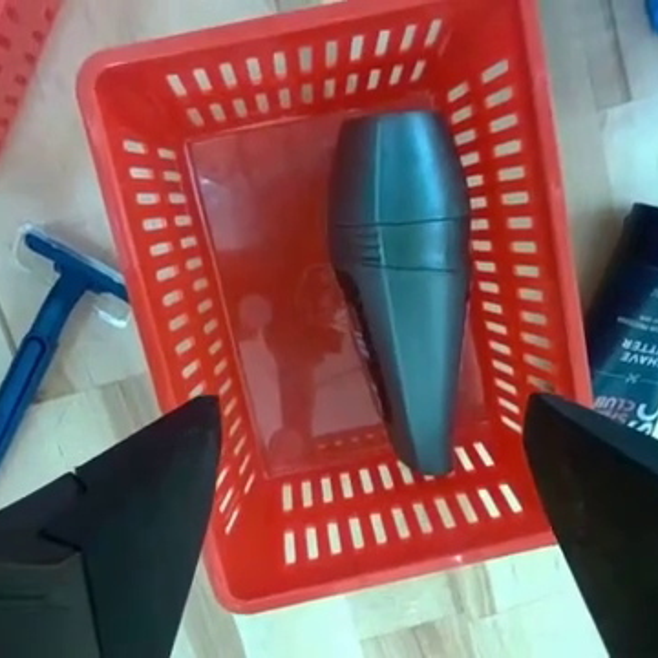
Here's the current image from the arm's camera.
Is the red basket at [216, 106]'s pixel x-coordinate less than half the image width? yes
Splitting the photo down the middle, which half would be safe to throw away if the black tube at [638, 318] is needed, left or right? left
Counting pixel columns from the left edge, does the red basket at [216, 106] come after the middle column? no
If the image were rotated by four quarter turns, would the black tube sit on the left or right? right
